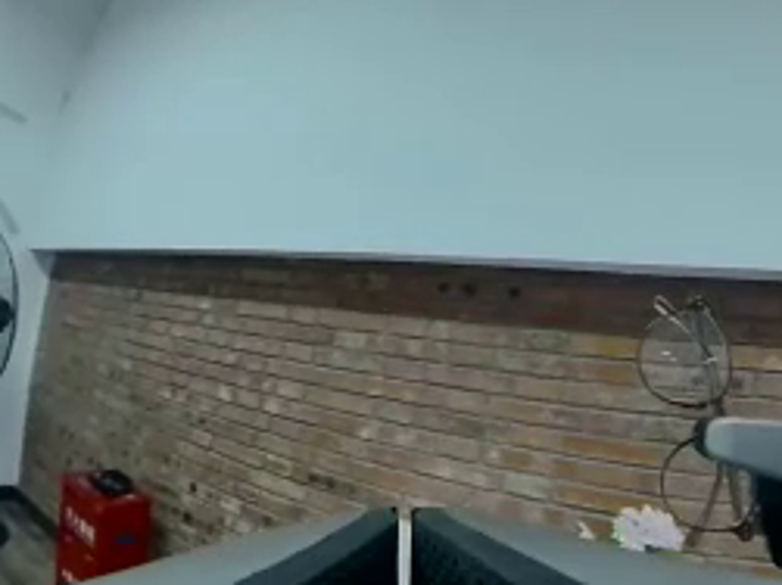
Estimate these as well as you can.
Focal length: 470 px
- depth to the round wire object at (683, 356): 37.0in
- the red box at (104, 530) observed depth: 50.9in
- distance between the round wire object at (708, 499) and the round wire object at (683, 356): 12.5in
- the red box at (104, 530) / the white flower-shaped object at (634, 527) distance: 60.0in
